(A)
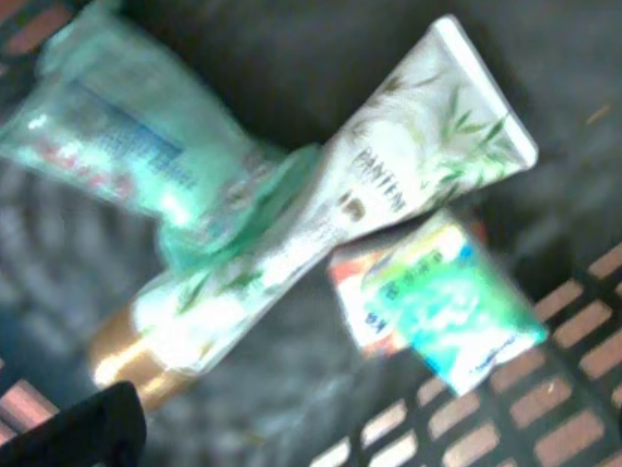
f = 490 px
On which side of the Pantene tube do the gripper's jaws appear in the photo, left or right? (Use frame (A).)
left
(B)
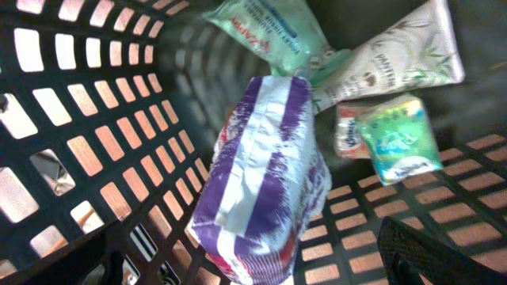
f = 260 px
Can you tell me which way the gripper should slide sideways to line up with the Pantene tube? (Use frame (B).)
right
